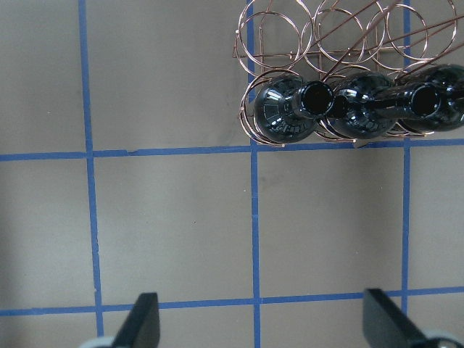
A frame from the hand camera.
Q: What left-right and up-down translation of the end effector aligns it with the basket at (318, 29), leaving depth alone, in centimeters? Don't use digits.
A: right eleven centimetres / up twenty-four centimetres
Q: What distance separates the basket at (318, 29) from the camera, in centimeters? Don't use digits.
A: fifty centimetres
